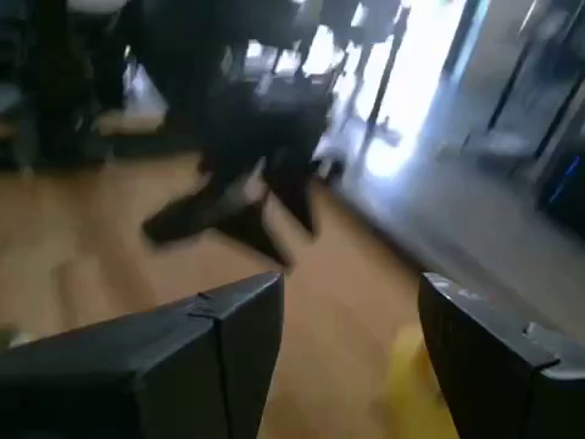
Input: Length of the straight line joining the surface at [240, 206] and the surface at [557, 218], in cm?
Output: 288.9 cm or so.
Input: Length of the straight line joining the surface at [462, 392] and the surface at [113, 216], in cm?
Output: 53.1 cm or so.
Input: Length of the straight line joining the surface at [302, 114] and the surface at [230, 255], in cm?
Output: 29.4 cm or so.
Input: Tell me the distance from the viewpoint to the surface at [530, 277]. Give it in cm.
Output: The depth is 198.7 cm.
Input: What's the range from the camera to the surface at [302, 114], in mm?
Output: It's 251 mm away.
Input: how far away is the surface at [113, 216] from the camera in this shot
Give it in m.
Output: 0.535 m, roughly.
